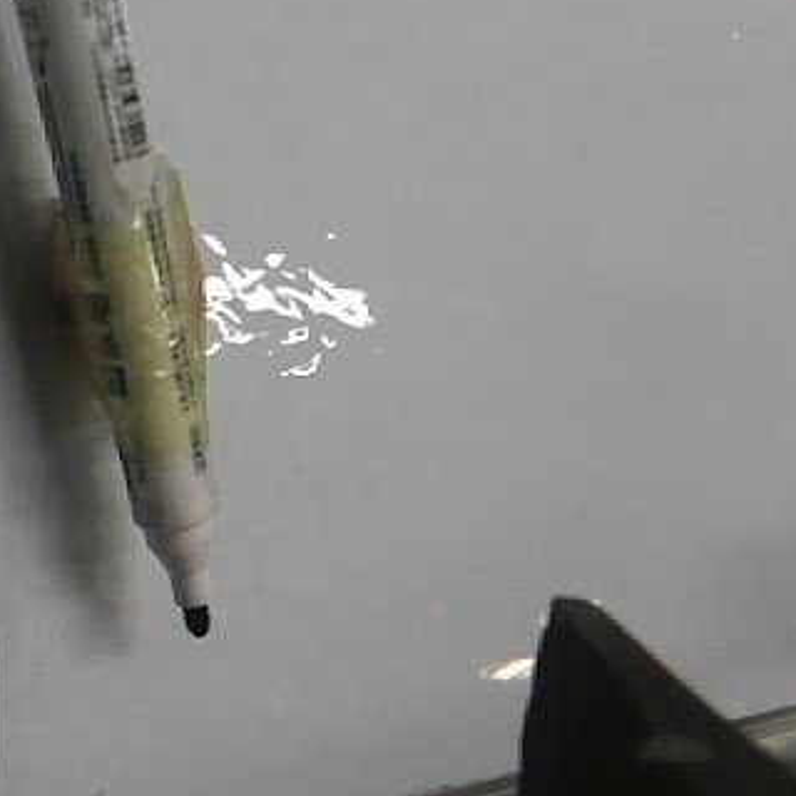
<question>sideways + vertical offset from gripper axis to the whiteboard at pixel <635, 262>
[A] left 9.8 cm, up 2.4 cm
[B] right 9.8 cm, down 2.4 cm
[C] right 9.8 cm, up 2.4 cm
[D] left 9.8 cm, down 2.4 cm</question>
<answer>B</answer>
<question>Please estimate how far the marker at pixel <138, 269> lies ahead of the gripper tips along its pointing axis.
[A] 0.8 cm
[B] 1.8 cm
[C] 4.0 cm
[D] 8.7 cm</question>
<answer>D</answer>
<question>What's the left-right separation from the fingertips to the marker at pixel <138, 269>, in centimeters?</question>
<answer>Left 1.9 cm.</answer>
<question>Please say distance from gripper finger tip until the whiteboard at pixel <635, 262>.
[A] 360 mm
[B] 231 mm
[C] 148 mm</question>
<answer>B</answer>
